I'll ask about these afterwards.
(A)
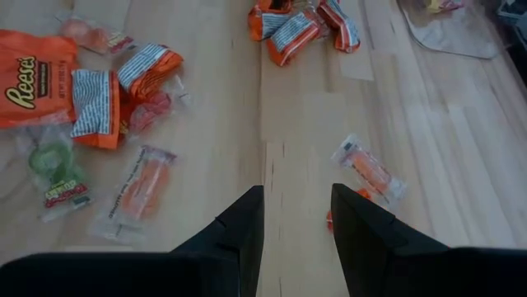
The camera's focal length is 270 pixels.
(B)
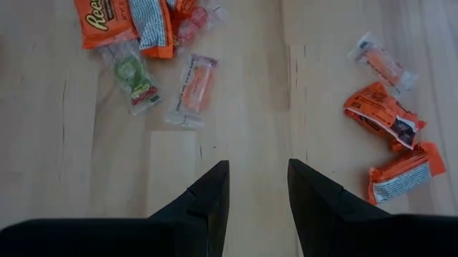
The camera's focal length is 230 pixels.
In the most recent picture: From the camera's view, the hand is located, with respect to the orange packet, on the left.
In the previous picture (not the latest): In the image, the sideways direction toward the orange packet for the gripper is left.
